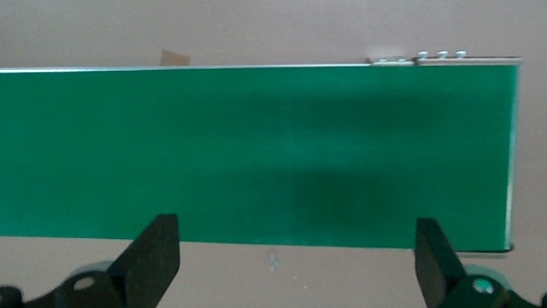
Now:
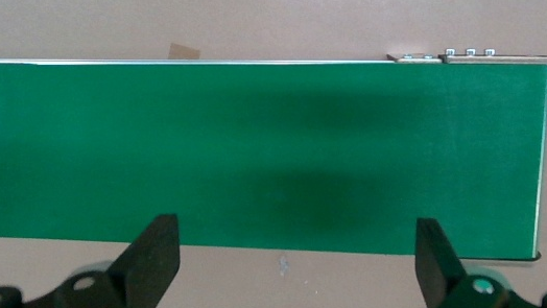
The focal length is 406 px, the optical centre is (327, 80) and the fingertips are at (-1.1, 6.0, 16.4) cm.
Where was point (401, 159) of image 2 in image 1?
[381, 157]
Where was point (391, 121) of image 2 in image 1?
[370, 121]
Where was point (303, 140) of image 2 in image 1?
[289, 140]
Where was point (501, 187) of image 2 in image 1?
[474, 183]
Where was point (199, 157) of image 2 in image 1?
[192, 158]
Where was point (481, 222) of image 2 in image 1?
[457, 217]
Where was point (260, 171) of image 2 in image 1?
[251, 171]
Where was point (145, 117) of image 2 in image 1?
[139, 120]
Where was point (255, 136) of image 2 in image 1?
[244, 137]
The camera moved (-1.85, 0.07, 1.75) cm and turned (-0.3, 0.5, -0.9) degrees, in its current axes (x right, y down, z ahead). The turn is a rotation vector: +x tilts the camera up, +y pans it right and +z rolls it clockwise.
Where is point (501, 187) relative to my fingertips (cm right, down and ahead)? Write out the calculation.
Same point in image 1: (474, 183)
Lens distortion: small
With the camera's turn undone = (474, 183) rotated by (0.3, -0.5, 0.9) degrees = (468, 183)
Shift in x = 468 - 501 = -33 px
Pixels from centre = 468 - 327 = 141 px
Depth = (focal length * move right - pixels from centre * move ahead) / shift = (406 * (-1.85) - 141 * 1.75) / (-33) = (-751.1 - 246.75) / (-33) = -997.85 / (-33) = 30.2 cm
Right of the camera ≈ 13.1 cm
Down from the camera ≈ 8.0 cm
From the fingertips = (right, down, depth) - fingertips = (13.1, 8.0, 30.2) - (-1.1, 6.0, 16.4) = (14.2, 2.0, 13.8) cm
Is that point where the fingertips would close? no
